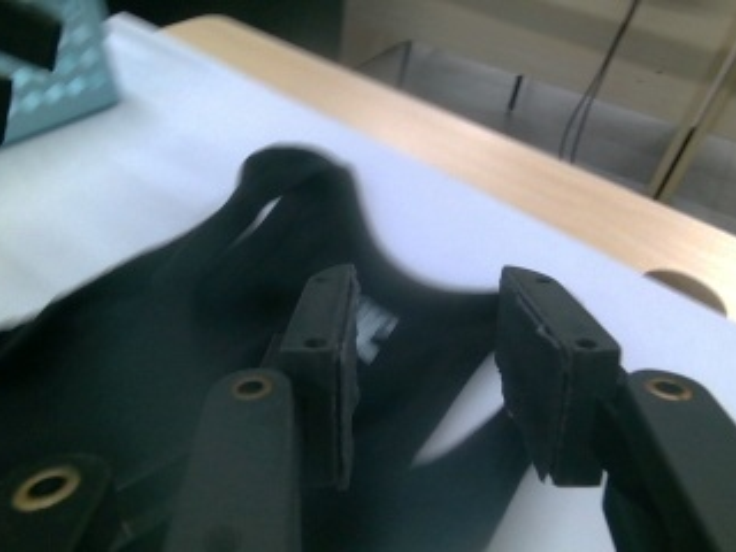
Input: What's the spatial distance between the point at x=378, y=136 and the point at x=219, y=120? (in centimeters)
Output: 11.9 cm.
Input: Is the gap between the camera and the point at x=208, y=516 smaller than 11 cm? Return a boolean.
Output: True
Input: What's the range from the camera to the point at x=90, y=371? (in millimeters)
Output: 206 mm.
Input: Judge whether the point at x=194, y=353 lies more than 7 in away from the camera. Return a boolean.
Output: True
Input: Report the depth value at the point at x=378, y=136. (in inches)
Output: 15.5 in.
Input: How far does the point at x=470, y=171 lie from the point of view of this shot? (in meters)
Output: 0.364 m.
